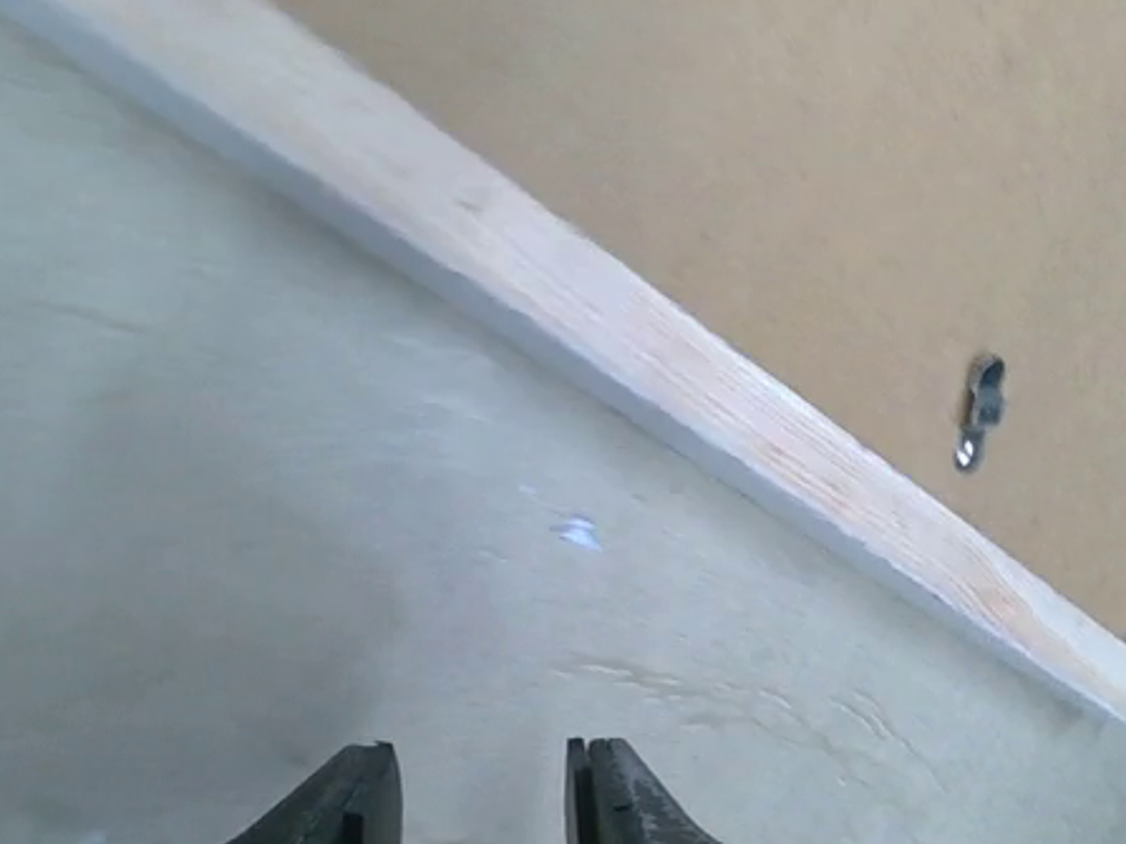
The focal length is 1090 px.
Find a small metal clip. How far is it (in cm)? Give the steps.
Location: (986, 374)
Edge pixels: (973, 468), (992, 357)
Span in the image = sqrt((992 - 973)^2 + (468 - 357)^2) = 113 px
Physical span ≈ 2.2 cm
Distance from the camera = focal length * physical span / span in the image = 1090 * 2.2 / 113 = 21.2 cm
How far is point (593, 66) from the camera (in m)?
0.15
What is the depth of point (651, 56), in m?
0.16
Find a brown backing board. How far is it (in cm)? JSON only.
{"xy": [925, 165], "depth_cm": 18.9}
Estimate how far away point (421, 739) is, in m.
0.18
